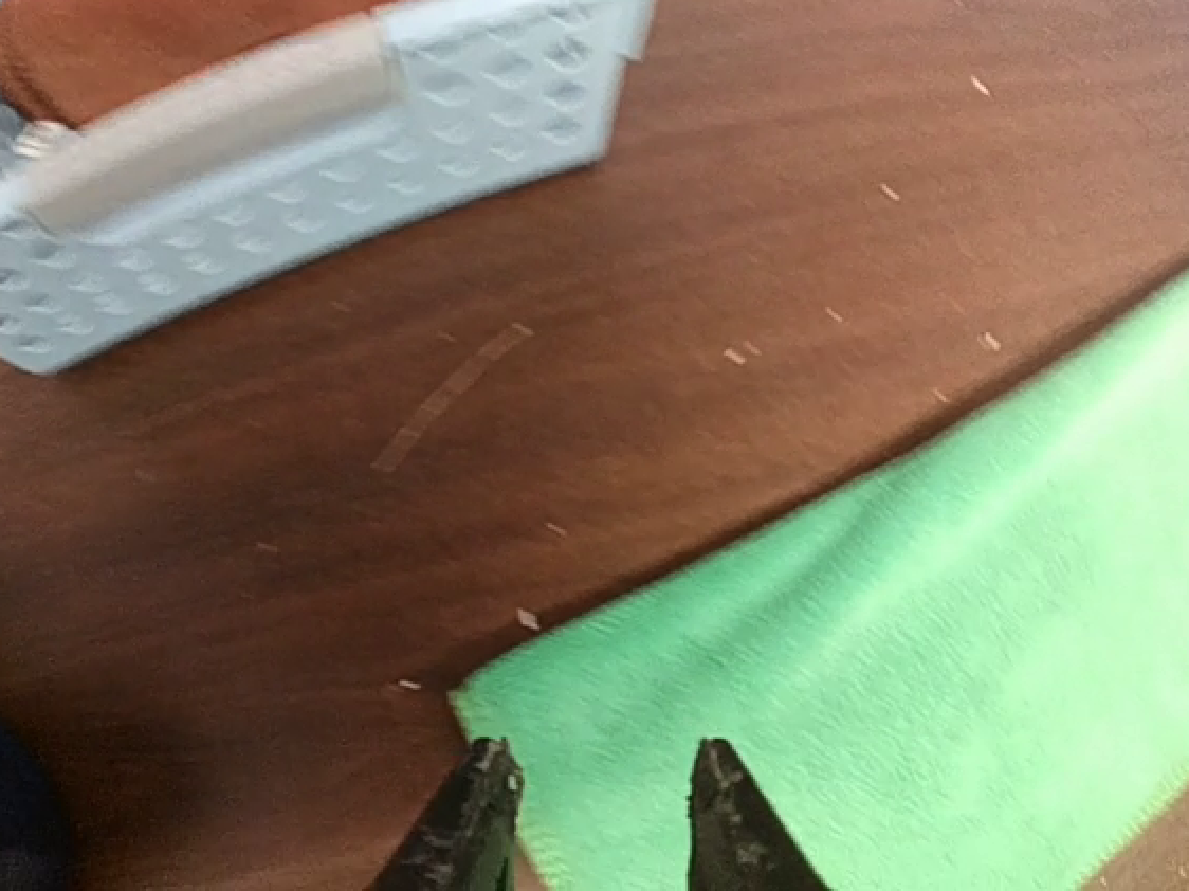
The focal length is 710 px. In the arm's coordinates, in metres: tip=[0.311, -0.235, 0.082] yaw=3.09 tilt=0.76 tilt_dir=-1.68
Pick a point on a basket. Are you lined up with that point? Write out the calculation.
Basket: at (419, 106)
Spot straight below the gripper: (581, 719)
Error right in the image ~ -0.041 m
Error up in the image ~ 0.132 m
Image right, in the arm's axes = (cos(yaw), sin(yaw)) = (cos(3.09), sin(3.09)) = (-0.999, 0.052)
Image up, in the arm's axes = (-sin(yaw), cos(yaw)) = (-0.052, -0.999)
Move = error right * image right + error up * image up = -0.041 * (-0.999, 0.052) + 0.132 * (-0.052, -0.999) = (0.034, -0.134) m
New position = tip + move = (0.311, -0.235) + (0.034, -0.134) = (0.345, -0.369) m
Length of the move = sqrt(0.034**2 + (-0.134)**2) = 0.138 m
Lined up (within 0.02 m)? 0.138 >= 0.02, so no
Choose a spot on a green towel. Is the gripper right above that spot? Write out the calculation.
Green towel: at (970, 663)
Spot straight below the gripper: (581, 719)
Error right in the image ~ 0.106 m
Error up in the image ~ 0.008 m
Image right, in the arm's axes = (cos(yaw), sin(yaw)) = (cos(3.09), sin(3.09)) = (-0.999, 0.052)
Image up, in the arm's axes = (-sin(yaw), cos(yaw)) = (-0.052, -0.999)
Move = error right * image right + error up * image up = 0.106 * (-0.999, 0.052) + 0.008 * (-0.052, -0.999) = (-0.106, -0.002) m
New position = tip + move = (0.311, -0.235) + (-0.106, -0.002) = (0.205, -0.237) m
Length of the move = sqrt((-0.106)**2 + (-0.002)**2) = 0.106 m
Lined up (within 0.02 m)? 0.106 >= 0.02, so no
